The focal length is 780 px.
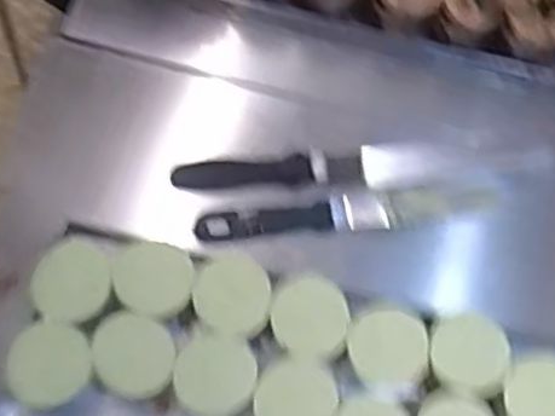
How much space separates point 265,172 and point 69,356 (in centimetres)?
22.3

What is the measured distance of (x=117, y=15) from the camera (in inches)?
28.18

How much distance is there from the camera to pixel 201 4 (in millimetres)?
709

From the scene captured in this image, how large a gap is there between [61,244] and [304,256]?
197 mm

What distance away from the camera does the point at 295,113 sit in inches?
26.86

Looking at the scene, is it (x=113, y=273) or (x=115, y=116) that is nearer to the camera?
(x=113, y=273)

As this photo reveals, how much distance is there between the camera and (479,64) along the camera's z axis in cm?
70.5

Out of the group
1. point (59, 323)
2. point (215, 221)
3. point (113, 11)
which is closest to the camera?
point (59, 323)

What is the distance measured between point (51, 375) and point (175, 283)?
10.7 centimetres

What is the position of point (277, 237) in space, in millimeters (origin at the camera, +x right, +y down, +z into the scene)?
(0, 25, 647)

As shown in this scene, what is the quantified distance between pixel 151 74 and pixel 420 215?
10.40 inches

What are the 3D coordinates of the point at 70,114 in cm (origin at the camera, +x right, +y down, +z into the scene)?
(-17.8, -8.1, 66.5)

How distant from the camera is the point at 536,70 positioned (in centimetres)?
70.0

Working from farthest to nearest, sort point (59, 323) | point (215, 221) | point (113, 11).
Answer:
point (113, 11) → point (215, 221) → point (59, 323)

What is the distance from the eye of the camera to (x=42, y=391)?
53.1 cm

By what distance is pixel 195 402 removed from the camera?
1.784 feet

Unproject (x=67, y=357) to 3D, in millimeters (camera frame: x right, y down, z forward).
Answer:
(-147, 104, 541)

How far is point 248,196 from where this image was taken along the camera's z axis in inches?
25.84

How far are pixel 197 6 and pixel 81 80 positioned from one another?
5.01 inches

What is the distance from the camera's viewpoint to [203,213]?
2.138ft

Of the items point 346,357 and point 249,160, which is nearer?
point 346,357

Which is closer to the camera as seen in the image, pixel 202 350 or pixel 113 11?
pixel 202 350

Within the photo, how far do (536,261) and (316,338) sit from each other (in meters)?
0.21
